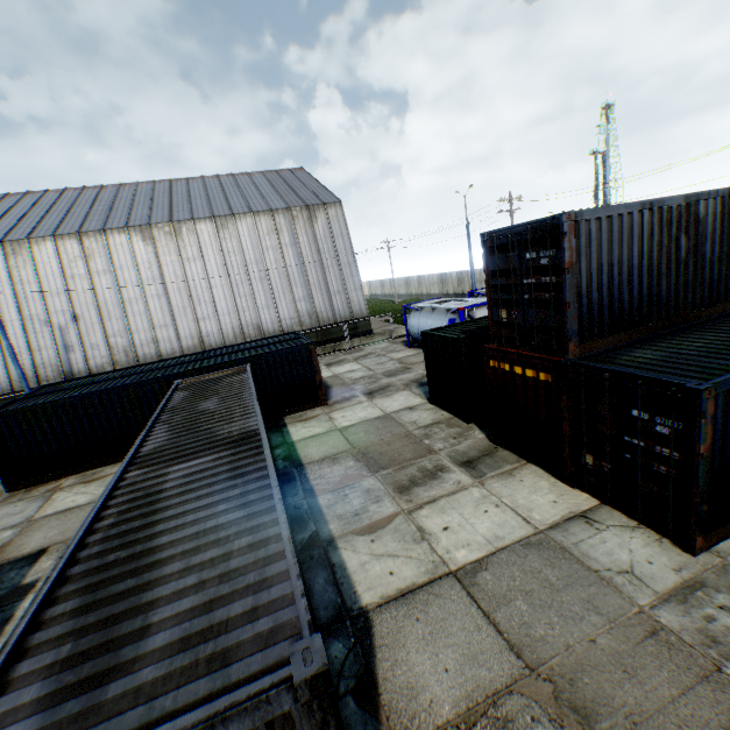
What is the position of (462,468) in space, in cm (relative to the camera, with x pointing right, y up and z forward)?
(264, -280, 1010)

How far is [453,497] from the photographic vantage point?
29.4ft

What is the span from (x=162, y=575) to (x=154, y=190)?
37925 millimetres

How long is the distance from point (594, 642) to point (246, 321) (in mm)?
26722

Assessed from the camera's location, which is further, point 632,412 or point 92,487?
point 92,487

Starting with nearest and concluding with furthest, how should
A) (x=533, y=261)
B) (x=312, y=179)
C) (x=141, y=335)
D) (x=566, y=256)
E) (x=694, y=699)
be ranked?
(x=694, y=699) < (x=566, y=256) < (x=533, y=261) < (x=141, y=335) < (x=312, y=179)

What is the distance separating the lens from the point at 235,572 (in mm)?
3743

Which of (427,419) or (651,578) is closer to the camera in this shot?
(651,578)

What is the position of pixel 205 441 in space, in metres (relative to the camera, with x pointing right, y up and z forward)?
(-3.12, -1.50, 7.27)

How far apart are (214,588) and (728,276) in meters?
12.8

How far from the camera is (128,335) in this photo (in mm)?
25694

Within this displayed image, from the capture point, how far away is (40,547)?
9.89m

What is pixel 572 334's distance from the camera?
7904 mm

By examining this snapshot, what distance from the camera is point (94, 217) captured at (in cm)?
2752

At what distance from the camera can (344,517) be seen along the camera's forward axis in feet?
29.3

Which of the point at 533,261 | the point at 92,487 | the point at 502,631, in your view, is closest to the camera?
the point at 502,631

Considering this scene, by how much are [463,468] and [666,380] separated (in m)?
5.25

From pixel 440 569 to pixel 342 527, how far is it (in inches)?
99.0

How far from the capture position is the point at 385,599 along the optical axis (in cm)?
654

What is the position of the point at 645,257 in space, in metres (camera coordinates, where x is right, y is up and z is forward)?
(6.23, 2.38, 8.30)

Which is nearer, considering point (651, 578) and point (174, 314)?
point (651, 578)

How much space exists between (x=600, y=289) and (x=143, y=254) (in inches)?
1111

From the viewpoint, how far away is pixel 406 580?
270 inches
